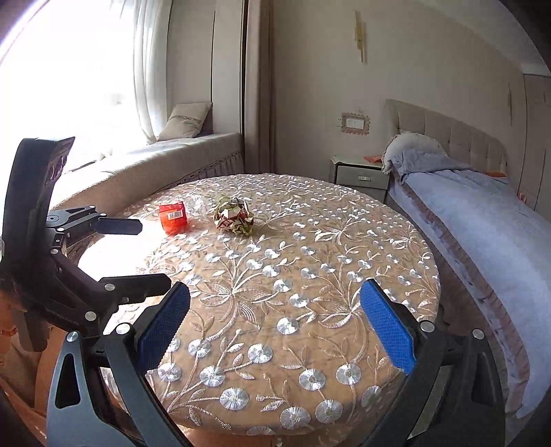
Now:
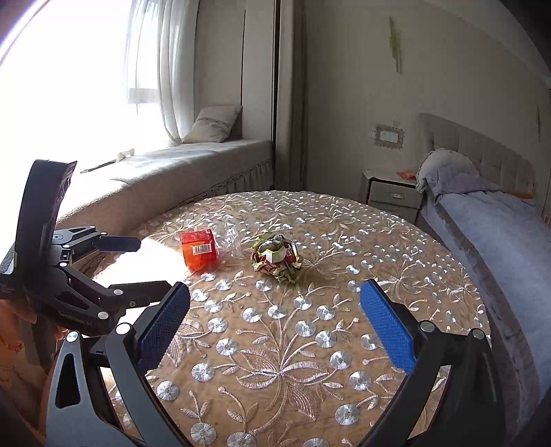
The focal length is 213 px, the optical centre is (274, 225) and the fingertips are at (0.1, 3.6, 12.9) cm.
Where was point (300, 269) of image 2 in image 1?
[252, 224]
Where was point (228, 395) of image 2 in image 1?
[191, 312]
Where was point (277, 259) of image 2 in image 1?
[232, 215]
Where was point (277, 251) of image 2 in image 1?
[232, 208]
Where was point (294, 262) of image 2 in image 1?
[246, 217]
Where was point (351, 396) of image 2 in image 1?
[291, 312]
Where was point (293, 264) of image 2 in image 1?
[246, 219]
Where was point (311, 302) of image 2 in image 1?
[261, 247]
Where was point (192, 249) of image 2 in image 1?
[167, 216]
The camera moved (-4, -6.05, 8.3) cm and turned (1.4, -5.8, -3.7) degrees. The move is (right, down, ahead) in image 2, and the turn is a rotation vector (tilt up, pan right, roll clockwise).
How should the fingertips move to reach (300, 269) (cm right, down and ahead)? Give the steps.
Same point in image 1: (252, 224)
Lens distortion: small
Without the rotation = (252, 224) rotated by (-1.4, 5.8, 3.7) degrees = (274, 228)
Parallax in y = 228 - 269 = -41 px
Pixels from centre = 228 - 225 = 3 px
Depth = (focal length * move down - pixels from centre * move ahead) / parallax = (213 * (-6.05) - 3 * 8.3) / (-41) = (-1288.65 - 24.9) / (-41) = -1313.55 / (-41) = 32.0 cm
Right of the camera ~ 4.1 cm
Down from the camera ~ 6.7 cm
Offset = (right, down, depth) - fingertips = (4.1, 6.7, 32.0) - (0.1, 3.6, 12.9) = (4.0, 3.1, 19.1) cm
Would the fingertips close on that exact spot? no
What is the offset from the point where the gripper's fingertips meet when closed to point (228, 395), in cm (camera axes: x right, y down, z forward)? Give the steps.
Same point in image 1: (191, 312)
Lens distortion: too large to triangulate
Depth ~ 15.5 cm
Right of the camera ~ -4.5 cm
Down from the camera ~ 16.7 cm
Offset = (right, down, depth) - fingertips = (-4.5, 16.7, 15.5) - (0.1, 3.6, 12.9) = (-4.6, 13.1, 2.6) cm
Would the fingertips close on that exact spot? no
